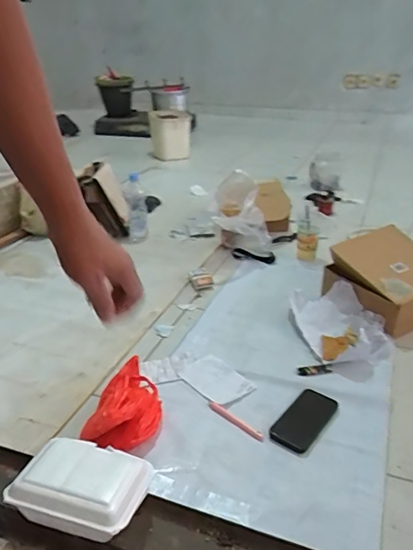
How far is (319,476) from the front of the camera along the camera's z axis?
0.79m

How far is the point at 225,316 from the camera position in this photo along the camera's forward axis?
121.8cm

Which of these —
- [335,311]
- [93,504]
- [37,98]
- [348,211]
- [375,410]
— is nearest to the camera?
[37,98]

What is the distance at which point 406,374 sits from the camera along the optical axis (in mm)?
1022

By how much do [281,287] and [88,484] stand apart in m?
0.81

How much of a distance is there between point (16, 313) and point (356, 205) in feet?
4.43

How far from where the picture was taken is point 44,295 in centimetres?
138.0

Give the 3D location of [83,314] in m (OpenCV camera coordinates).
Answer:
(-0.338, 0.109, 1.282)

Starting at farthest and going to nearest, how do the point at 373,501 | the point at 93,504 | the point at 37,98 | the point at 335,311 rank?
the point at 335,311, the point at 373,501, the point at 93,504, the point at 37,98

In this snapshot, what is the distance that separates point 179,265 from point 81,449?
0.84 meters

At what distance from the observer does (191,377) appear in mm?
1022

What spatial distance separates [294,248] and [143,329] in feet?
2.12

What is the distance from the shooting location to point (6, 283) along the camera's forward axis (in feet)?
4.61

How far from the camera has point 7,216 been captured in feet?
5.79

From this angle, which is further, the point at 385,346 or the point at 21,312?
the point at 21,312

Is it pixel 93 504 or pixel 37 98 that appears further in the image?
pixel 93 504

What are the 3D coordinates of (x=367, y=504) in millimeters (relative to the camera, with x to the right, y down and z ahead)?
(262, 372, 735)

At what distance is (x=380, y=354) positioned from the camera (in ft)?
3.44

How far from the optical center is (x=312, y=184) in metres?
2.17

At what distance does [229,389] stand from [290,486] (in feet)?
0.85

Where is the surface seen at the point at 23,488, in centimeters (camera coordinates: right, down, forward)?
(-25.4, 29.7, 63.8)

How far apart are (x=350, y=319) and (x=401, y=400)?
0.23 m

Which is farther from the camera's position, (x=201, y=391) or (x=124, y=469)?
(x=201, y=391)
